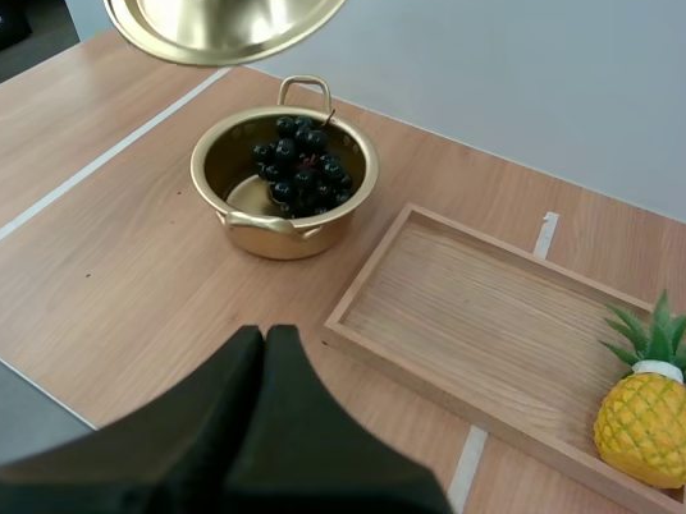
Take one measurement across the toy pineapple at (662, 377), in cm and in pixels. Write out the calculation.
Real size ≈ 12.0 cm
Endpoints: (653, 484), (669, 308)
Size in the image = √((669 - 653)² + (484 - 308)²) = 177 px
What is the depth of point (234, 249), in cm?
46.0
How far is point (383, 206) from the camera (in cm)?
50.7
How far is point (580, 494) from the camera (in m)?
0.33
